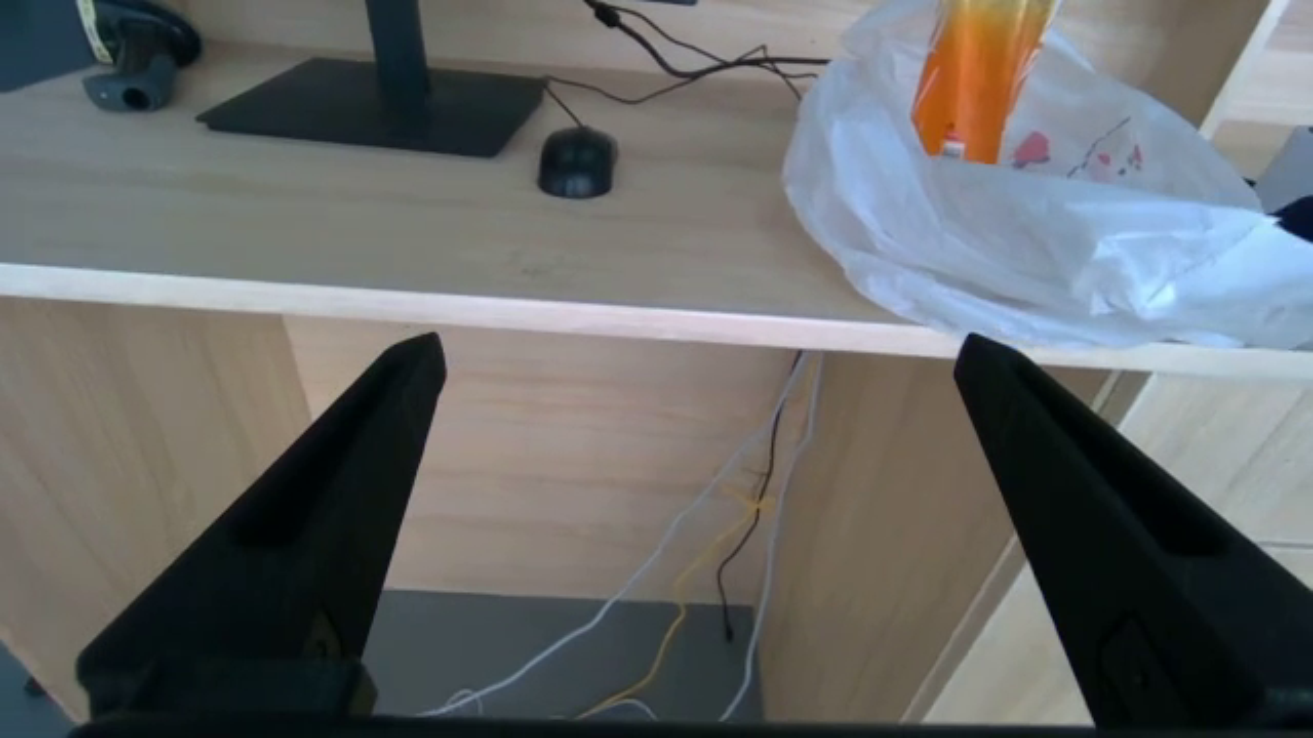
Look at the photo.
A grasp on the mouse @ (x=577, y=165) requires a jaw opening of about 2.0 in.
